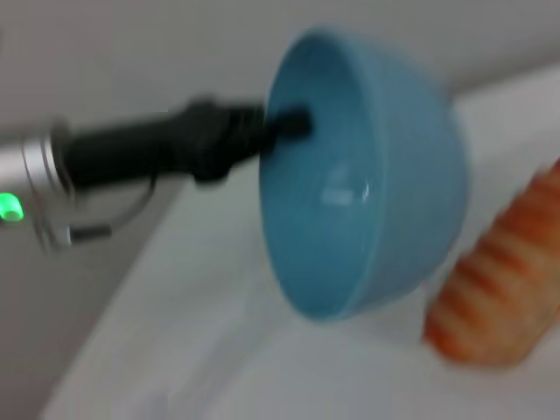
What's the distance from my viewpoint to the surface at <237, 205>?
69.5 centimeters
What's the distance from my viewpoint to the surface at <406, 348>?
37.1 centimeters
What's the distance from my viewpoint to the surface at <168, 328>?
62.1 centimeters
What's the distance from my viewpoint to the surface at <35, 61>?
71.8 centimeters
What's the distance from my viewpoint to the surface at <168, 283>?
69.6 centimeters
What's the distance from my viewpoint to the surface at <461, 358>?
29.4 centimeters
